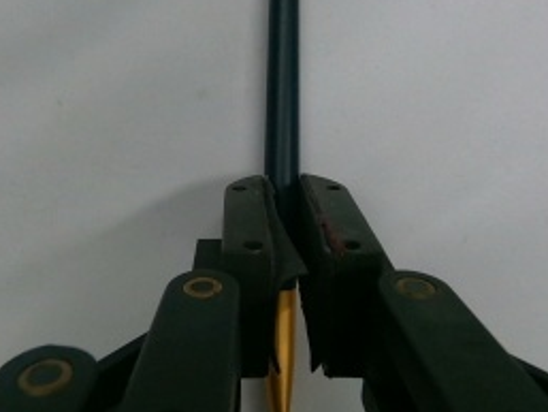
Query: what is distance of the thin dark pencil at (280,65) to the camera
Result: 10.4cm
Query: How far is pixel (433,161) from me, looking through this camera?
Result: 11.2cm
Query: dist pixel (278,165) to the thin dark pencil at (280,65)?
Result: 2.4cm
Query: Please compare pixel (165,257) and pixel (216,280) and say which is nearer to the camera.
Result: pixel (216,280)
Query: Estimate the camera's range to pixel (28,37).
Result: 9.9cm
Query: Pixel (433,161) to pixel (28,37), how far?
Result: 9.7cm
